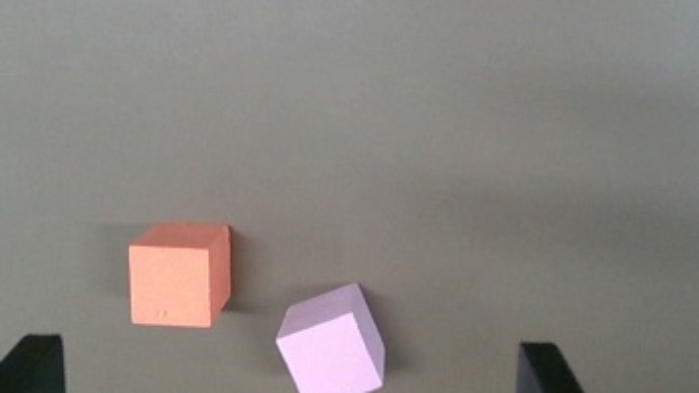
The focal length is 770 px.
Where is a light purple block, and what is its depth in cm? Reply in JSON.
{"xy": [326, 340], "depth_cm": 55.1}
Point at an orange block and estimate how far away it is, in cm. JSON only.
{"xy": [181, 261], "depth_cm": 55.6}
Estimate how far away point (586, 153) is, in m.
0.58
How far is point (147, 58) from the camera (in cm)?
60.2
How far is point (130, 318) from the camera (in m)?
0.63
